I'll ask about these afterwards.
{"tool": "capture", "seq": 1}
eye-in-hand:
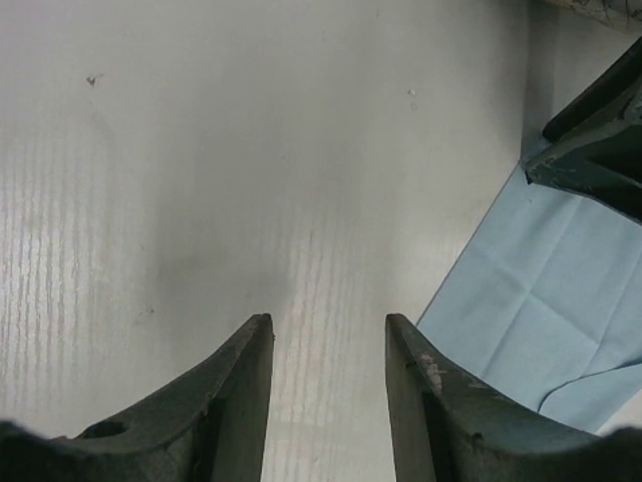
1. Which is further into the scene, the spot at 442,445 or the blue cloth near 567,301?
blue cloth near 567,301
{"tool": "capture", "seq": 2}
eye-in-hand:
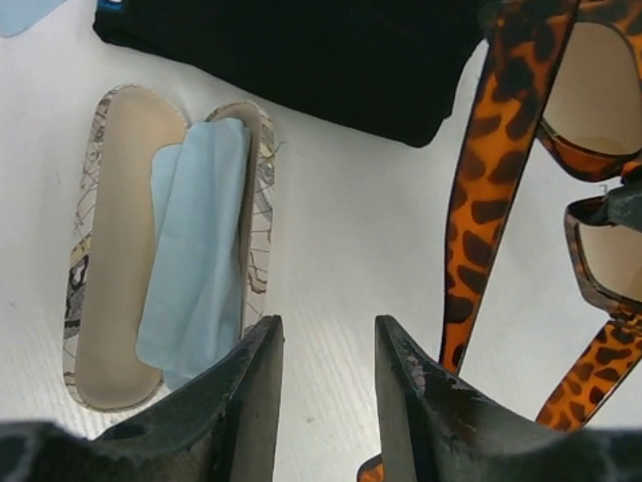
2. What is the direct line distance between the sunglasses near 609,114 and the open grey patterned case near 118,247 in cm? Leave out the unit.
22.3
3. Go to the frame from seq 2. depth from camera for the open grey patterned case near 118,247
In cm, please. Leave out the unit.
26.6
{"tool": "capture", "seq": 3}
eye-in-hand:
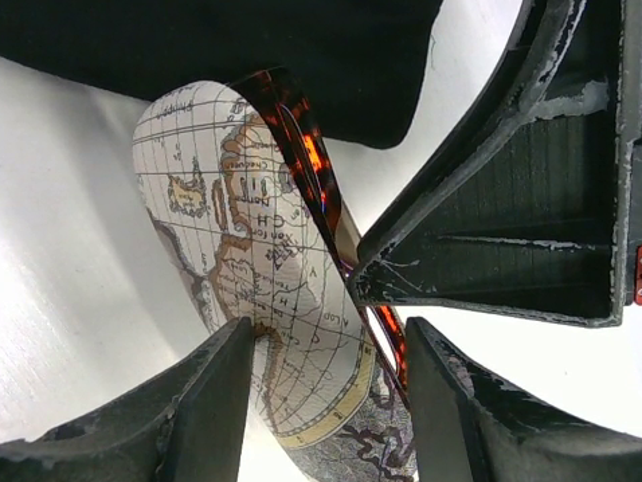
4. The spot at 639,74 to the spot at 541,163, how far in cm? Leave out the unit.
3.1
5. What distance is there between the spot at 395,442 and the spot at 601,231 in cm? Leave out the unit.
8.1
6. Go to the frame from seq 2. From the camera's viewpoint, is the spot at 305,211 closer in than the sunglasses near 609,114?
No
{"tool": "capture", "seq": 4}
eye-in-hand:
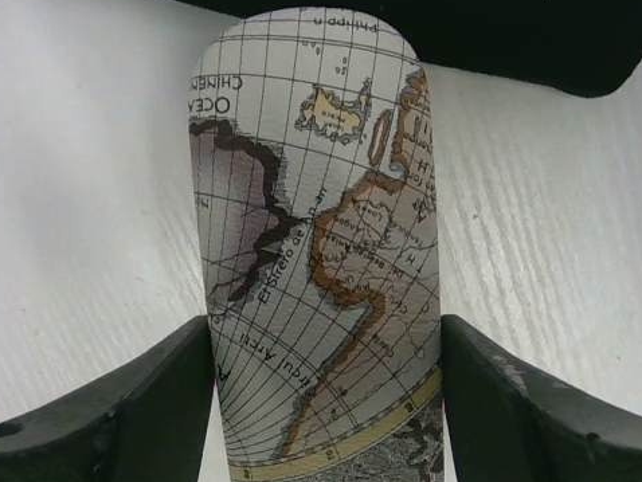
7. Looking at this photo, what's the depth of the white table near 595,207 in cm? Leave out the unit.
15.1
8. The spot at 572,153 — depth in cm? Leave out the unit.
14.9
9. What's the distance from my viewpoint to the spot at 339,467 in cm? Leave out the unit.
12.2
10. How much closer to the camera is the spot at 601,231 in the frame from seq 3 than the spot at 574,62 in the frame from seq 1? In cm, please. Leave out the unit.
10.0
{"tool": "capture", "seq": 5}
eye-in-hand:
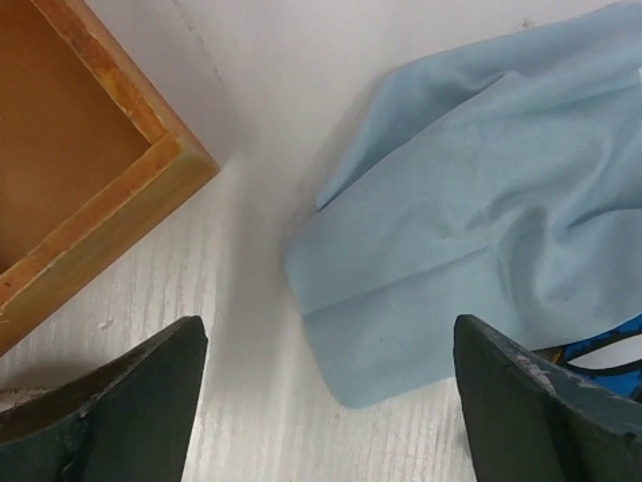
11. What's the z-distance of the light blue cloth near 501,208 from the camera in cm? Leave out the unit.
17.0
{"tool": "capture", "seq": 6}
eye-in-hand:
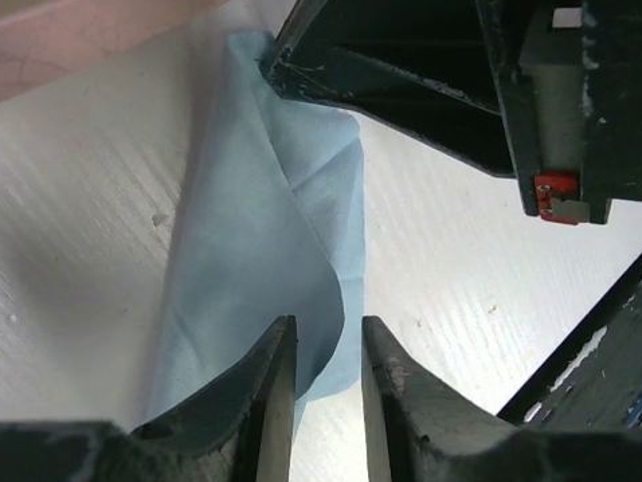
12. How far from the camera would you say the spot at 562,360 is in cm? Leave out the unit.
24.3
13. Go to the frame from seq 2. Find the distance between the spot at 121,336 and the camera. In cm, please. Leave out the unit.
26.7
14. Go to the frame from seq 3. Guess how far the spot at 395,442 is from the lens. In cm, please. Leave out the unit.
14.9
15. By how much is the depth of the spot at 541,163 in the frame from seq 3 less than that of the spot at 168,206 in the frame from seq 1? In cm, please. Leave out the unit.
4.7
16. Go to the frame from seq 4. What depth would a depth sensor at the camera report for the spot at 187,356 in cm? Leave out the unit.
11.3
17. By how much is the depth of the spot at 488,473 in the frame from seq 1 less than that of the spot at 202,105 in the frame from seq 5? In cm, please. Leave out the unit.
12.3
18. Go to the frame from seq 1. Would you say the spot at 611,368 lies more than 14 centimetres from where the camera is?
Yes
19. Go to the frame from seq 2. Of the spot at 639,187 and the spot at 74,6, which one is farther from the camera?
spot at 74,6
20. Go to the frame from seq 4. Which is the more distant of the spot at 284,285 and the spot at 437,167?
spot at 437,167
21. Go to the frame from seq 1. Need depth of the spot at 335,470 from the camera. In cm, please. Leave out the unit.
20.3
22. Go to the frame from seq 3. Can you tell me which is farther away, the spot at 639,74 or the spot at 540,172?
spot at 540,172
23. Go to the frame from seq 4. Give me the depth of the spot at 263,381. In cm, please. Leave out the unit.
12.1
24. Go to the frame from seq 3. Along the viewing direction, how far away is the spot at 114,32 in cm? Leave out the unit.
16.7
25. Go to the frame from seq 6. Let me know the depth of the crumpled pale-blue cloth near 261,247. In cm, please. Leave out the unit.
16.0
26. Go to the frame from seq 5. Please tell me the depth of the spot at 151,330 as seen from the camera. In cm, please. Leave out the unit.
17.6
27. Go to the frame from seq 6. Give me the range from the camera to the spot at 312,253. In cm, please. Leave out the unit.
16.6
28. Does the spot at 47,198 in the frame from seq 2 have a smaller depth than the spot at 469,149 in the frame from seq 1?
No
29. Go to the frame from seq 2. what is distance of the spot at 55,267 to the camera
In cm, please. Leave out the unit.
28.1
